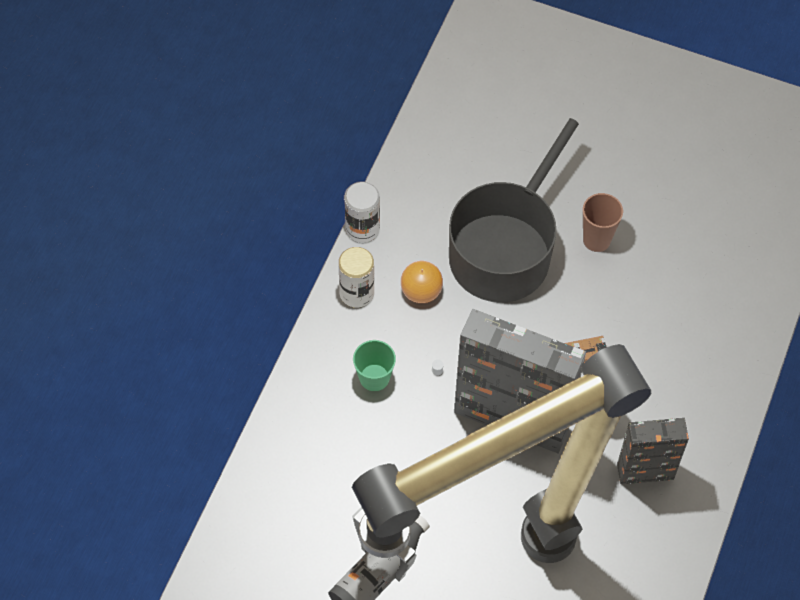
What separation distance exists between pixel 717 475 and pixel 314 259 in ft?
5.08

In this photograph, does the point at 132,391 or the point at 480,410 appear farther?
the point at 132,391

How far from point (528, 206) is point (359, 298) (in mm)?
373

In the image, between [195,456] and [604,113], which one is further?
[195,456]

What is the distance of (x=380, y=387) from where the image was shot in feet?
10.64

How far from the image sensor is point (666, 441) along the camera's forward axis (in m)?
3.02

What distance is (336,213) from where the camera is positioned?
451.7 centimetres

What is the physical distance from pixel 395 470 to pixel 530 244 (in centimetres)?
91.5

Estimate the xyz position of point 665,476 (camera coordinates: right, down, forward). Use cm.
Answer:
(47.3, 31.5, 315.9)

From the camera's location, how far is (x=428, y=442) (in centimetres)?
320.8

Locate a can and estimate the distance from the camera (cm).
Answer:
[356,277], 323.5 cm

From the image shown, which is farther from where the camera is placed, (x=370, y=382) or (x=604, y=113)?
(x=604, y=113)

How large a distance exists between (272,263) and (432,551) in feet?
4.88

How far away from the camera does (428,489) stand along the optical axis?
8.478ft

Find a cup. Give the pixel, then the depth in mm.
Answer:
(374, 364), 3277 mm

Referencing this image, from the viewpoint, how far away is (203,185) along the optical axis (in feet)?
14.94

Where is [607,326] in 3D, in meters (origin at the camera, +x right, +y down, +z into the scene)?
(0.390, 0.050, 3.326)

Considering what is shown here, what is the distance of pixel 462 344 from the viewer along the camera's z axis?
2.99 metres

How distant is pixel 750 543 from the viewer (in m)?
4.10
